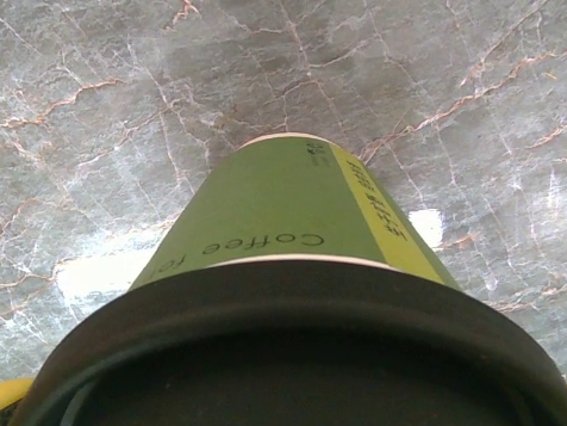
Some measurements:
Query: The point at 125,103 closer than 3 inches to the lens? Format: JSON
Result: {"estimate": false}
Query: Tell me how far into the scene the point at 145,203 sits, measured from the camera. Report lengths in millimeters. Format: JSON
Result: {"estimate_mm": 166}
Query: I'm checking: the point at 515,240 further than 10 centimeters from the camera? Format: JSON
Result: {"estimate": true}
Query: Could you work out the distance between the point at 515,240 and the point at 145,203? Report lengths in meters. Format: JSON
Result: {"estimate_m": 0.136}
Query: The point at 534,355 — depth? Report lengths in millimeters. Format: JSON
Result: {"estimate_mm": 60}
